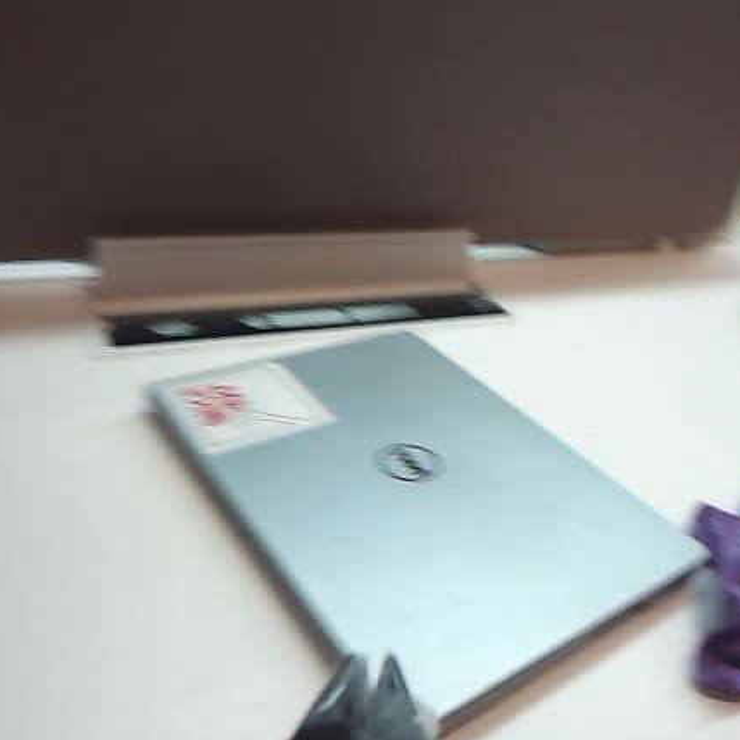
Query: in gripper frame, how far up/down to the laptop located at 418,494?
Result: 9 in down
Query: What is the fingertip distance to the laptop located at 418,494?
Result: 16 in
